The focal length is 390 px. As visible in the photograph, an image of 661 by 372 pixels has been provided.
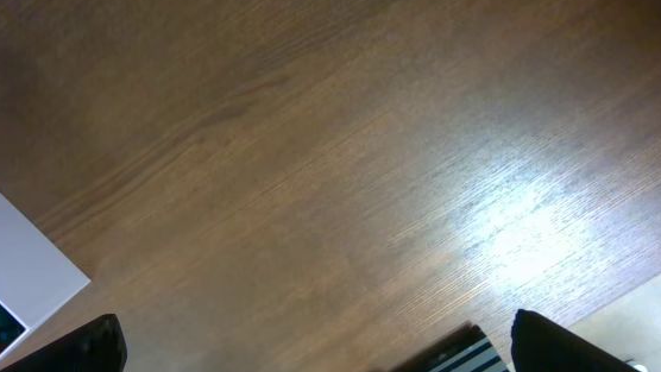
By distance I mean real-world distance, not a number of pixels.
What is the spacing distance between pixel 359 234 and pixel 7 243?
318 mm

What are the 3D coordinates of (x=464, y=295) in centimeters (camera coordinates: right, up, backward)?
(13.9, -11.4, -40.8)

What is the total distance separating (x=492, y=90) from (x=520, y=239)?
15.2 cm

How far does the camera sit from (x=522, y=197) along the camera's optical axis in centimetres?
39.3

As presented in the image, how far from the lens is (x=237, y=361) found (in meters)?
0.40

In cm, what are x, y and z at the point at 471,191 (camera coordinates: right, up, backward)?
(13.8, -0.6, -38.7)

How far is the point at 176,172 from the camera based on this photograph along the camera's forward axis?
1.182 ft

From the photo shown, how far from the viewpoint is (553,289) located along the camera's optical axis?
414mm

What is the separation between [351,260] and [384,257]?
1.33 inches

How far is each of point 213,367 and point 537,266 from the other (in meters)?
0.36

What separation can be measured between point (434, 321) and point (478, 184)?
0.494ft

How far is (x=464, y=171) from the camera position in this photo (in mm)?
383

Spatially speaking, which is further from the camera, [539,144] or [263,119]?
[539,144]

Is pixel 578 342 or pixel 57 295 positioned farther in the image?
pixel 57 295

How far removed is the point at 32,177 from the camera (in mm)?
350

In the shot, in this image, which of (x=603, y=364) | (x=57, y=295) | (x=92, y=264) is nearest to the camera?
(x=603, y=364)

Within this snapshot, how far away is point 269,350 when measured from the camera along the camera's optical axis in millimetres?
402

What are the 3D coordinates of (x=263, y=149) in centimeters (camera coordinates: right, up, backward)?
(-6.4, 3.5, -36.3)

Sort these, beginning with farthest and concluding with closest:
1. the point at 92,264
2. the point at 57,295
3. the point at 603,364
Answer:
the point at 92,264, the point at 57,295, the point at 603,364

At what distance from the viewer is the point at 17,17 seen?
12.77 inches

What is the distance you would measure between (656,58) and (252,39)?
375 mm

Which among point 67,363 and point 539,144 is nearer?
point 67,363

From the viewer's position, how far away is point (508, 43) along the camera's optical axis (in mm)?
364
